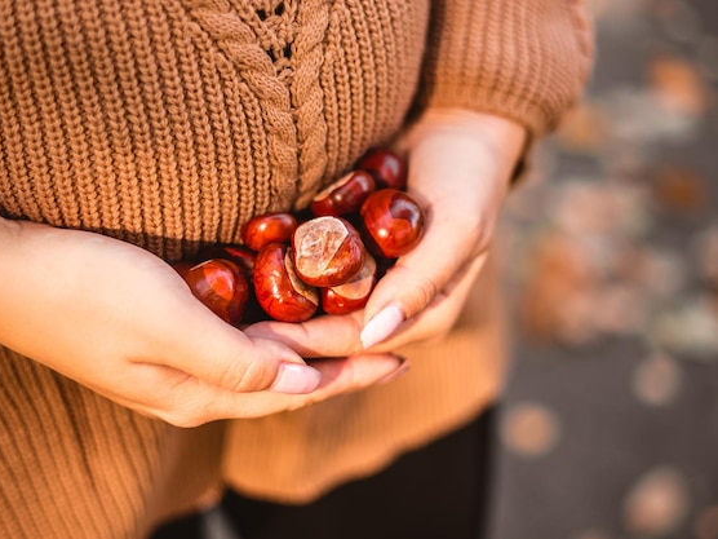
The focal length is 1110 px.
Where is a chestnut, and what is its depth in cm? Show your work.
Location: (282, 286)
Endpoints: (261, 250), (302, 321)
Size in the image = √((302 - 261)² + (321 - 250)²) = 82 px
Physical size ≈ 3.4 cm
Distance from the camera = focal length × physical size / size in the image = 1110 × 3.4 / 82 = 46.0 cm
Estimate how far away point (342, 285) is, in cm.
47.2
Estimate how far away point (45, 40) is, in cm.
39.7
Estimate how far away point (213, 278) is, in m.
0.446
